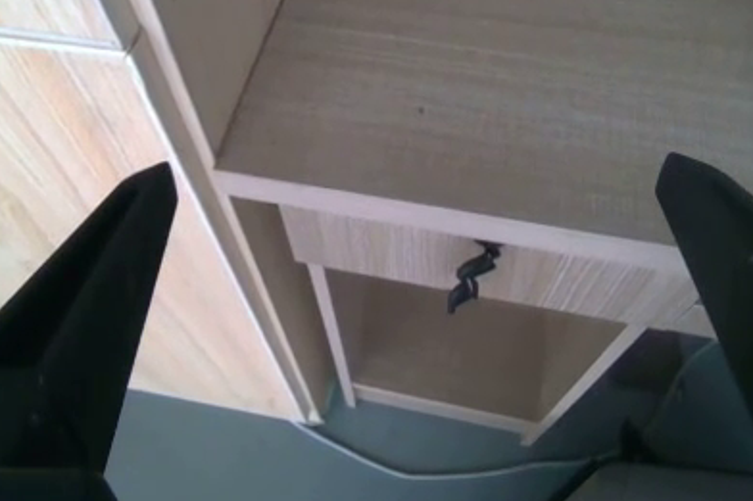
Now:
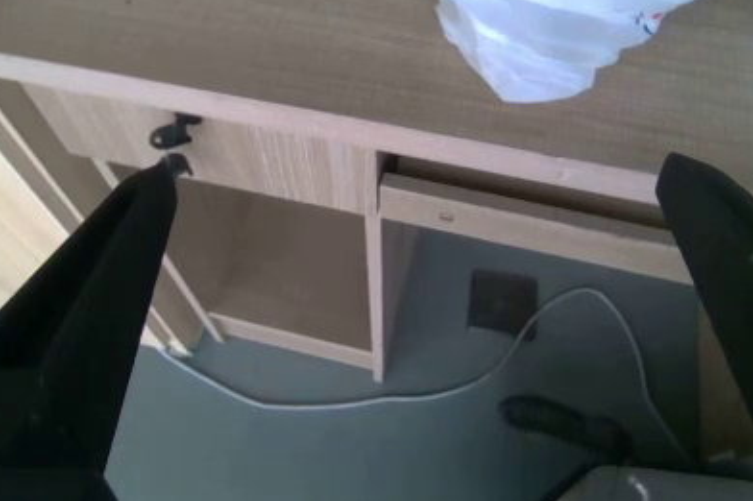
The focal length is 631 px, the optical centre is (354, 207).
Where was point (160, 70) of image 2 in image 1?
[493, 202]
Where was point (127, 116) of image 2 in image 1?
[403, 238]
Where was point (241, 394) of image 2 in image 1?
[382, 465]
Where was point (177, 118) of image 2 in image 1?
[483, 247]
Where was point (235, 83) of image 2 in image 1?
[590, 219]
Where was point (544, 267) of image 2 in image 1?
hidden
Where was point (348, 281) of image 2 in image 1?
[497, 343]
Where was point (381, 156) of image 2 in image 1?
hidden
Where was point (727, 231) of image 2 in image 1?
on the gripper
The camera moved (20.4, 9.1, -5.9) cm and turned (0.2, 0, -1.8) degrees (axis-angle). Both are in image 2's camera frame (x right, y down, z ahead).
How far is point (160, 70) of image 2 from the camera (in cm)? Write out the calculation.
Match in image 1: (493, 202)
Lens distortion: small
Without the rotation = (493, 202) rotated by (-0.2, 0, 1.8) degrees = (493, 209)
Parallax in x = 493 - 160 = 333 px
Pixels from centre = 493 - 354 = 139 px
Depth = (focal length × move right - pixels from centre × move ahead) / parallax = (631 × 20.4 - 139 × (-5.9)) / 333 = (12872.4 - (-820.1)) / 333 = 13692.5 / 333 = 41.1 cm
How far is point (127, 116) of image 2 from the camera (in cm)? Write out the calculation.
Match in image 1: (403, 238)
Lens distortion: small
Without the rotation = (403, 238) rotated by (-0.2, 0, 1.8) degrees = (402, 242)
Parallax in x = 402 - 127 = 275 px
Pixels from centre = 402 - 354 = 48 px
Depth = (focal length × move right - pixels from centre × move ahead) / parallax = (631 × 20.4 - 48 × (-5.9)) / 275 = (12872.4 - (-283.2)) / 275 = 13155.6 / 275 = 47.8 cm
